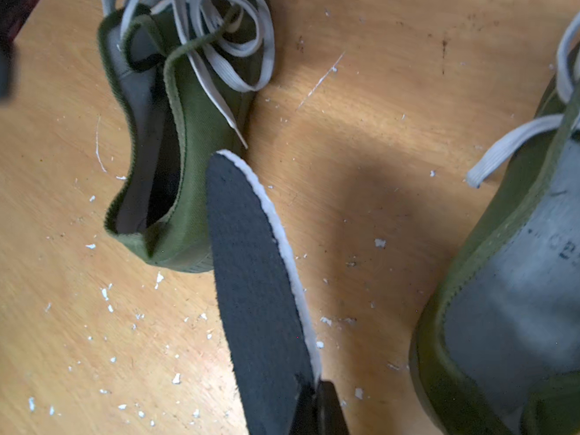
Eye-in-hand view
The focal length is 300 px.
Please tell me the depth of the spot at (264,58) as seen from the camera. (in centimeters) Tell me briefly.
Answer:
I'd say 23.0 centimeters.
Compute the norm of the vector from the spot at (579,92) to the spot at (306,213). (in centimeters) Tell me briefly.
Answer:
I'd say 15.5 centimeters.
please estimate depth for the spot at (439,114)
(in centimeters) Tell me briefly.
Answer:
I'd estimate 20.6 centimeters.
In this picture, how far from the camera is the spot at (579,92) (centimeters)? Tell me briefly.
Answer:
Maybe 11.1 centimeters.
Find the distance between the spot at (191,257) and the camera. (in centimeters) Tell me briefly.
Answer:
I'd say 20.3 centimeters.
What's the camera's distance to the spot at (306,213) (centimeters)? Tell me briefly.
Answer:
Around 22.2 centimeters.
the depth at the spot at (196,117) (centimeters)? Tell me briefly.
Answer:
I'd say 19.6 centimeters.
